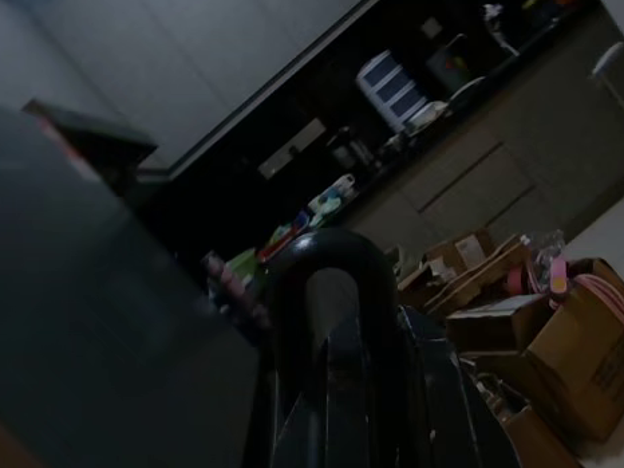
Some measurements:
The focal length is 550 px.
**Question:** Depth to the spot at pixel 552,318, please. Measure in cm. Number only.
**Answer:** 118.4

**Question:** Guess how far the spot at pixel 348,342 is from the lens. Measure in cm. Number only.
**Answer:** 8.6

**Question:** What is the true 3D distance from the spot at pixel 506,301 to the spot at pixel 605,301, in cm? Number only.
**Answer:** 22.6

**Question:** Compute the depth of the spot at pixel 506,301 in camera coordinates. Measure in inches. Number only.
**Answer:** 51.6

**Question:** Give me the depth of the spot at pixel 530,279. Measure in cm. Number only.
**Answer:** 138.0

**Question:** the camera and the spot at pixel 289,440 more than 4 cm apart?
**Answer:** Yes.

